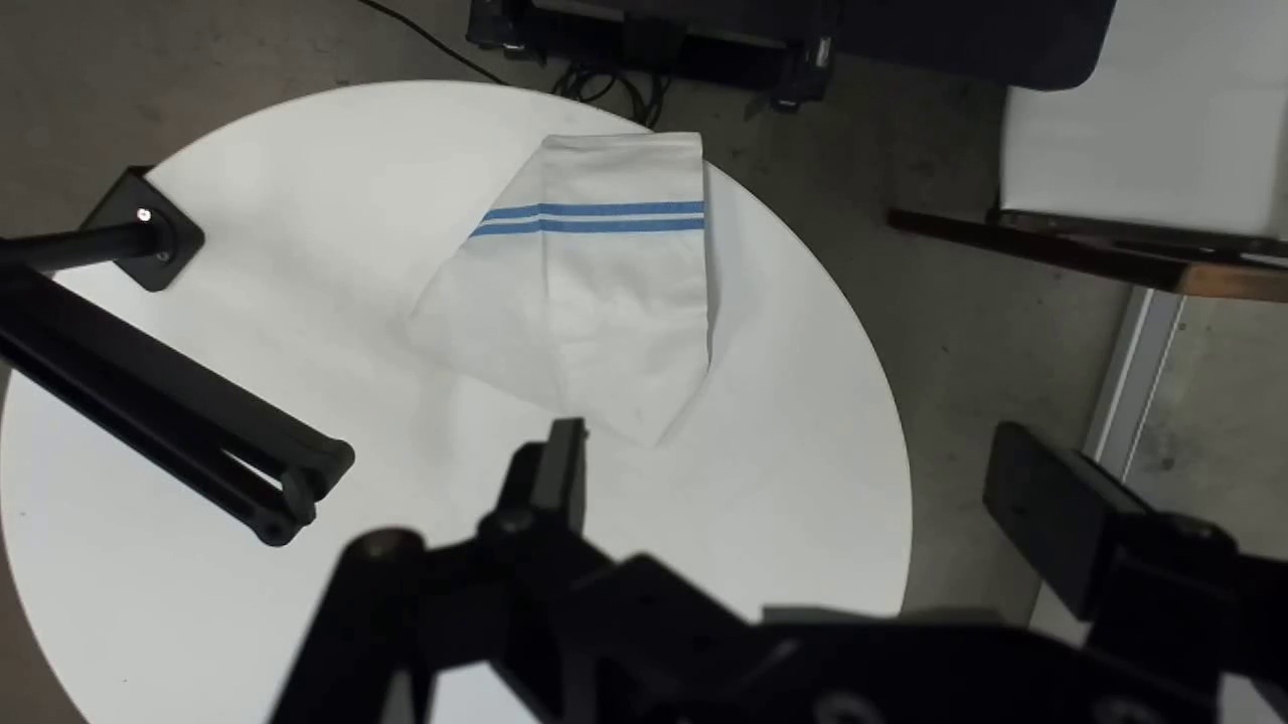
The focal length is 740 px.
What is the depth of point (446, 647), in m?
0.112
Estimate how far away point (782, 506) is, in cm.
71.2
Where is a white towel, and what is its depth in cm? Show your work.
Position in the image: (624, 291)
Edge pixels: (533, 404), (650, 133)
Span in pixels = √((650 - 533)² + (404 - 133)²) = 295 px
Actual span ≈ 25.9 cm
Distance from the camera = focal length × actual span / span in pixels = 740 × 25.9 / 295 = 65.0 cm
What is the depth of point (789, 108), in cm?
54.4
